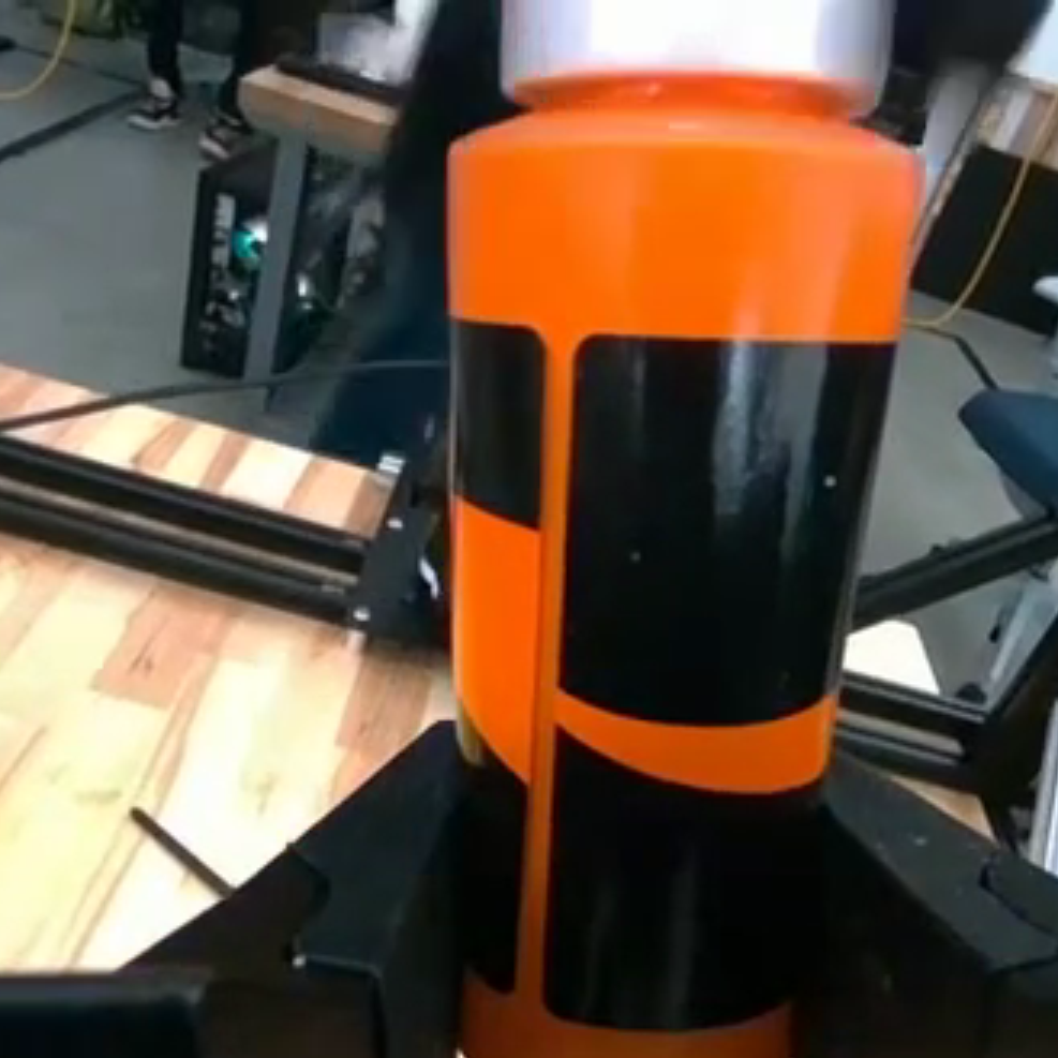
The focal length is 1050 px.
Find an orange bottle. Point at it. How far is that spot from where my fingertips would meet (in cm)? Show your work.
Where the fingertips would meet: at (617, 771), depth: about 11.0 cm
Orange bottle: at (683, 210), depth: about 6.7 cm
Ahead = object depth - fingertip depth = 6.7 - 11.0 = -4.3 cm
Right of the fingertips: about 0.0 cm
Down from the fingertips: about -4.4 cm
Straight-line distance = sqrt(ahead^2 + right^2 + down^2) = sqrt((-4.3)^2 + 0.0^2 + (-4.4)^2) = 6.2 cm
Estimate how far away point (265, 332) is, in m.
1.971
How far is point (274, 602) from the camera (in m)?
0.640
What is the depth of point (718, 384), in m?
0.071
